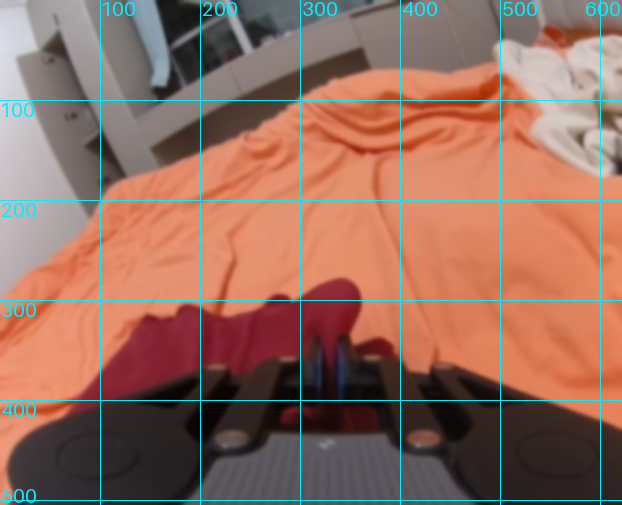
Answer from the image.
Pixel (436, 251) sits 28 centimetres from the camera.
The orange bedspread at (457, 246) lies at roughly 26 centimetres from the camera.
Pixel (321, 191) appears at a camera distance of 55 centimetres.
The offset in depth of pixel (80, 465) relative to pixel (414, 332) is -19 centimetres.
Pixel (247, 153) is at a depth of 82 centimetres.
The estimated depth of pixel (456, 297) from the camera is 24 centimetres.
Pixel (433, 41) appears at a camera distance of 130 centimetres.
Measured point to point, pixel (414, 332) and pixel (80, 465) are 23 centimetres apart.
